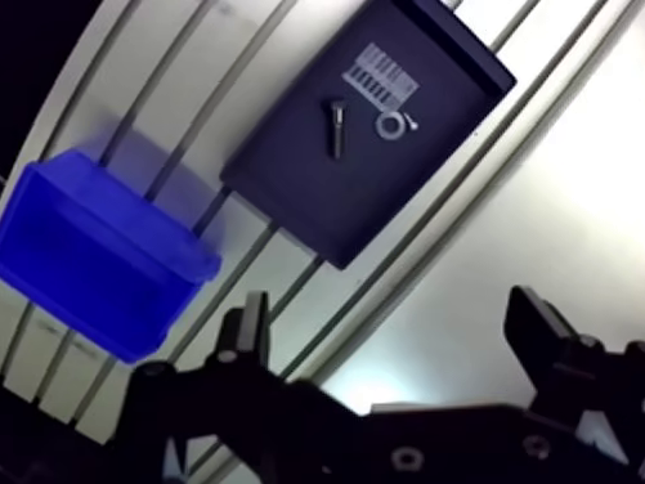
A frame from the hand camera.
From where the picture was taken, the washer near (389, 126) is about 380mm away.
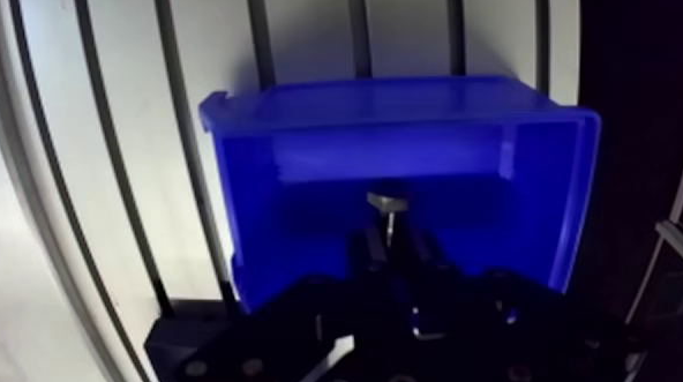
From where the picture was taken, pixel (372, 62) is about 221mm away.
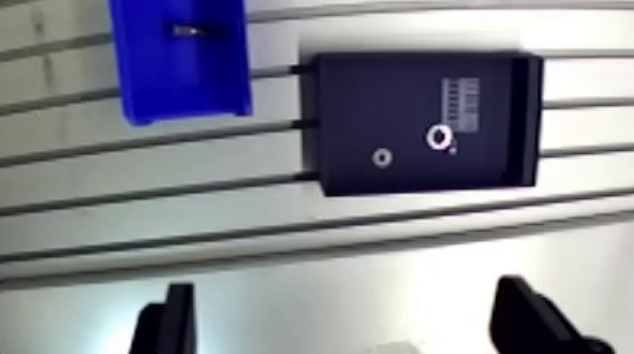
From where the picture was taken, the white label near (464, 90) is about 561mm away.
